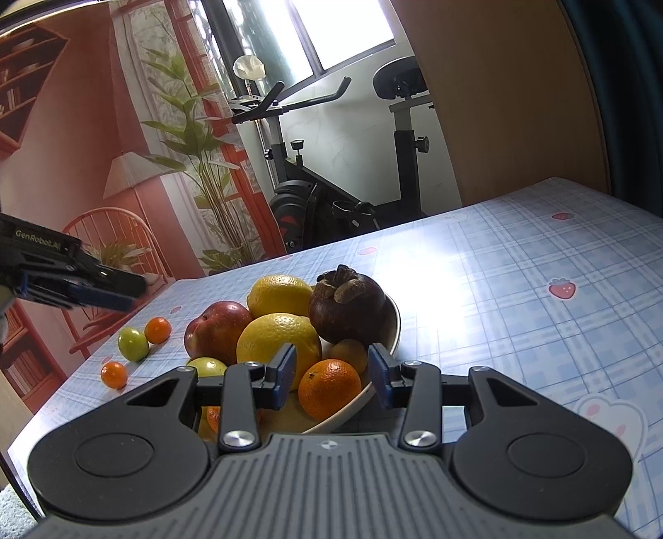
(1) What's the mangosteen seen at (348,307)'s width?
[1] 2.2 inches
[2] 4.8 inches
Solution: 1
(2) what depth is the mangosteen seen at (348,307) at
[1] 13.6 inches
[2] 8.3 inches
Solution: 2
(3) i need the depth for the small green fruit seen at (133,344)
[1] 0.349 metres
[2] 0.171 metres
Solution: 1
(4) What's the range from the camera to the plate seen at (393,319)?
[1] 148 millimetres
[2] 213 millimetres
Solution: 2
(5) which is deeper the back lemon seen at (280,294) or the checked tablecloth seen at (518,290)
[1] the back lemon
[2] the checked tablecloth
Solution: 1
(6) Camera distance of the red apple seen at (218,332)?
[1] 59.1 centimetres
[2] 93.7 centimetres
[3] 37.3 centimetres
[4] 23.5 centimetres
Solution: 4
